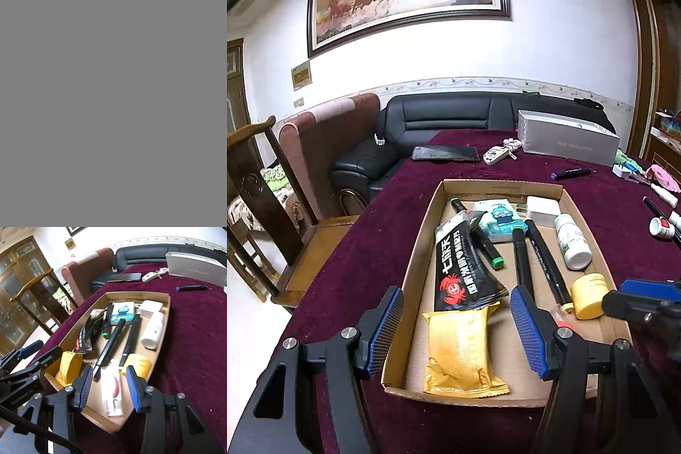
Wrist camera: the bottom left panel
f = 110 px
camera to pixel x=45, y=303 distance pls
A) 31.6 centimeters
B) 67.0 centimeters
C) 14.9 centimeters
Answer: B
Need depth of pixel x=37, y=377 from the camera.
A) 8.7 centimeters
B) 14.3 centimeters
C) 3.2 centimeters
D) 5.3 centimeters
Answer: A
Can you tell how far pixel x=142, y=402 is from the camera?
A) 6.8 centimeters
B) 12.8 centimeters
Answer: A
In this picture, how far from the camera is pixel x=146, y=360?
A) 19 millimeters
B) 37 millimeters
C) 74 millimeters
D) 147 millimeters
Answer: D
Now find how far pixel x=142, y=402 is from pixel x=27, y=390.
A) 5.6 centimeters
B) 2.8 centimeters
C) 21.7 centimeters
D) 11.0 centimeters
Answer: D
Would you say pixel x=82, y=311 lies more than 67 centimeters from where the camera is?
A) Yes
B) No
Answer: B
